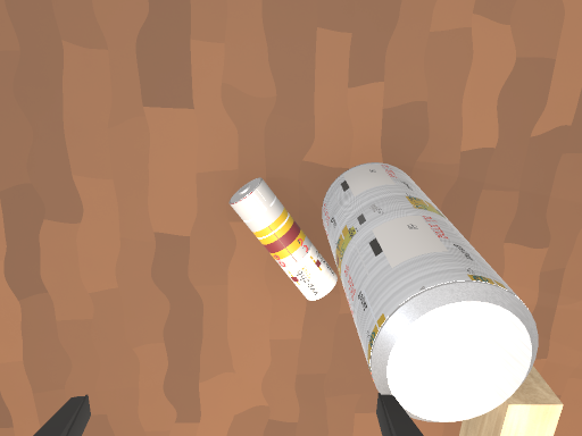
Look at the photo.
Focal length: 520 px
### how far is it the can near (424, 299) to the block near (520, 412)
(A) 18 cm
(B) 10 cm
(A) 18 cm

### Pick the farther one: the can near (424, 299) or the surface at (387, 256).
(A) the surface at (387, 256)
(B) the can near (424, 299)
(A) the surface at (387, 256)

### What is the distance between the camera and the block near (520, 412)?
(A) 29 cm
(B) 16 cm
(A) 29 cm

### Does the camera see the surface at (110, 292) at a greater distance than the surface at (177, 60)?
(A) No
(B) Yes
(B) Yes

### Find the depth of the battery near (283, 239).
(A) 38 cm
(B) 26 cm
(B) 26 cm

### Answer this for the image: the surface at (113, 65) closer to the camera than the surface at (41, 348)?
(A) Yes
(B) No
(A) Yes

